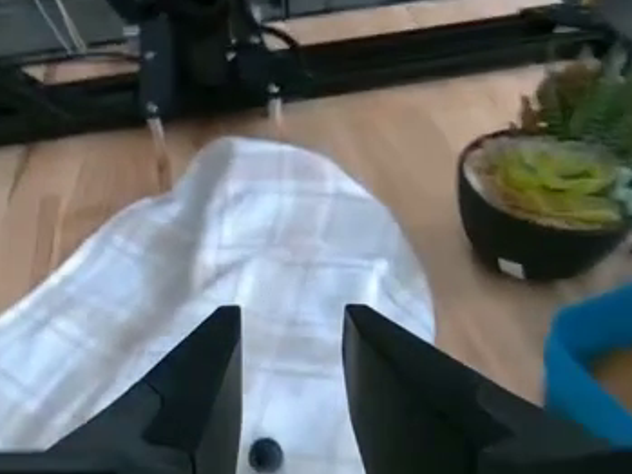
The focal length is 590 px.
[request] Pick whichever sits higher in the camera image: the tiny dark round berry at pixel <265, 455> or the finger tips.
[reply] the finger tips
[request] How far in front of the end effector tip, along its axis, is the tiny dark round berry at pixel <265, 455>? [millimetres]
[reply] 107
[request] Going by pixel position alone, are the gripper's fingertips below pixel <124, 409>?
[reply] no
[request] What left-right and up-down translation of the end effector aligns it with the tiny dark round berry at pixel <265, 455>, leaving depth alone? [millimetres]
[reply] 1 left / 124 down
